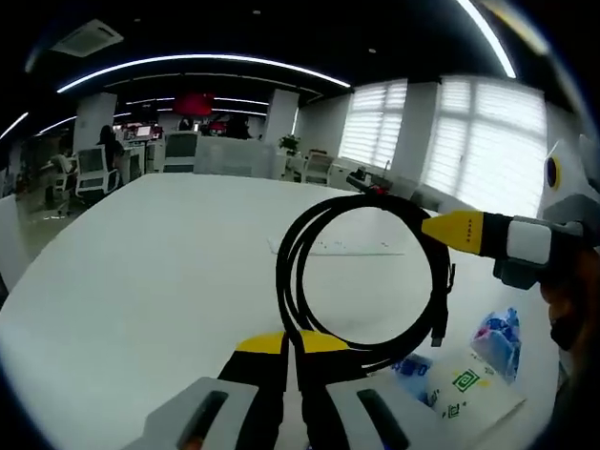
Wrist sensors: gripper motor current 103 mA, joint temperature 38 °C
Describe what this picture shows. A gripper with yellow-tipped jaws holds a coiled black cable over a white table in an office, with another yellow-tipped gripper reaching in from the right.
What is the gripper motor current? 103 mA
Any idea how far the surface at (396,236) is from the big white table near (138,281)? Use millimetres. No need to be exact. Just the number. 557
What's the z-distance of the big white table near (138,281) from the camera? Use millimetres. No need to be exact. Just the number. 176
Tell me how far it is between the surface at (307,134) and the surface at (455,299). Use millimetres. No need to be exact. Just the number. 5991
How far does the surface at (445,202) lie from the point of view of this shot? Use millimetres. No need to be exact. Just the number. 2064
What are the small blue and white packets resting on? The white table
